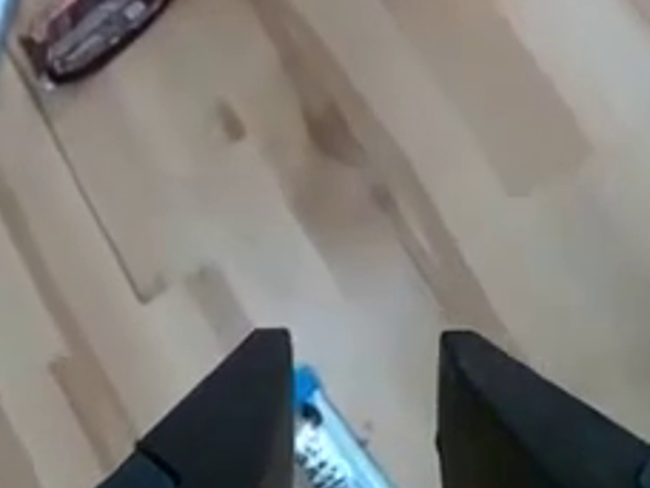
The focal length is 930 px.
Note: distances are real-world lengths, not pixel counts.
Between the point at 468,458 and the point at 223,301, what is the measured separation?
0.35 m

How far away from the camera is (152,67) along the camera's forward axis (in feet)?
1.51

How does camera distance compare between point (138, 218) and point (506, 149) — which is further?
point (138, 218)

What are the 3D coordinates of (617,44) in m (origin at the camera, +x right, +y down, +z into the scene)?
(0.132, -0.091, 0.420)

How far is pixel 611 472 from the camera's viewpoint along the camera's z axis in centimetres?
7.3

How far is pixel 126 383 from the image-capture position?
44.7cm

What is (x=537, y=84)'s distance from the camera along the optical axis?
16.75 inches

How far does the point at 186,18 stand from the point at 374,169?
123mm

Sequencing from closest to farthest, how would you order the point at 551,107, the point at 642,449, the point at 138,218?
the point at 642,449 → the point at 551,107 → the point at 138,218

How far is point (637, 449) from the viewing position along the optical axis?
0.253 feet

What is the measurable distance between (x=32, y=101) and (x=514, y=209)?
0.813 feet

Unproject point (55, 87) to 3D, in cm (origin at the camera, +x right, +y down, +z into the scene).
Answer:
(-13.8, -8.0, 46.8)

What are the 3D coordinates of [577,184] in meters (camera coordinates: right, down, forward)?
(0.113, -0.027, 0.418)

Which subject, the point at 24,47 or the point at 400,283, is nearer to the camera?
the point at 400,283

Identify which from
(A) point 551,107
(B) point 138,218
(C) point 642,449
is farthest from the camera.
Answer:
(B) point 138,218

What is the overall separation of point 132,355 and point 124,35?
0.16 m

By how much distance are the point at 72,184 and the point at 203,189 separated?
2.72 inches

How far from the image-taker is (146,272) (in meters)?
0.45

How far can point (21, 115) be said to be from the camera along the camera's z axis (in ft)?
1.54

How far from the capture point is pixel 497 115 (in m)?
0.43

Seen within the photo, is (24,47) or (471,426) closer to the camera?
(471,426)

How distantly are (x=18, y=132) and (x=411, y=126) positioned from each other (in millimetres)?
201

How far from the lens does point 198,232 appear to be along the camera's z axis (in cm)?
44.8
